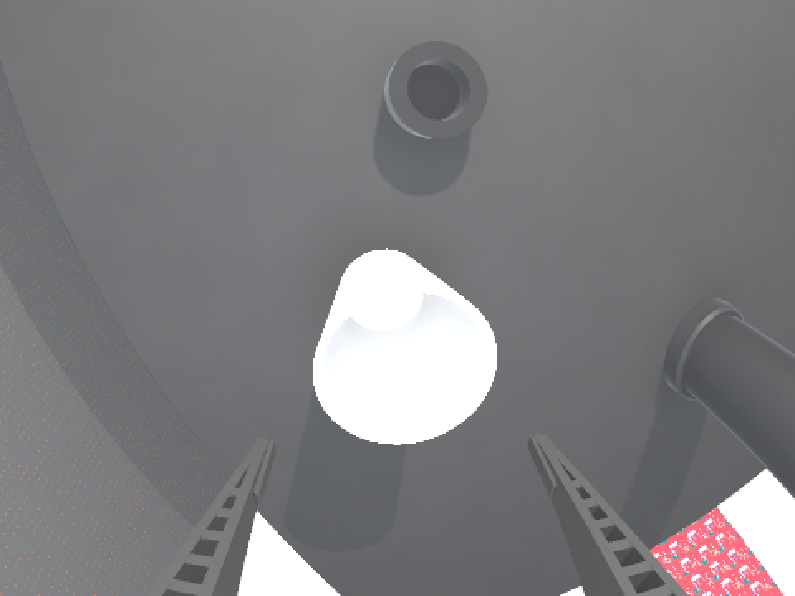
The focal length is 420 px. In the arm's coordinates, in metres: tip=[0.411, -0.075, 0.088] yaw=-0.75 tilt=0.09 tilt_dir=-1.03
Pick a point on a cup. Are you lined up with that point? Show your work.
Cup: pixel (401, 353)
Spot straight below the gripper: (370, 293)
Offset right in the image ≈ 0.015 m
Offset up in the image ≈ -0.027 m
Image right, in the arm's axes = (cos(yaw), sin(yaw)) = (cos(-0.75), sin(-0.75)) = (0.732, -0.682)
Image up, in the arm's axes = (-sin(yaw), cos(yaw)) = (0.682, 0.732)
Move = offset right * image right + offset up * image up = 0.015 * (0.732, -0.682) + (-0.027) * (0.682, 0.732) = (-0.007, -0.030) m
New position = tip + move = (0.411, -0.075) + (-0.007, -0.030) = (0.404, -0.105) m
Distance to move = sqrt((-0.007)^2 + (-0.030)^2) = 0.031 m
Lined up (within 0.02 m)? 0.031 >= 0.02, so no
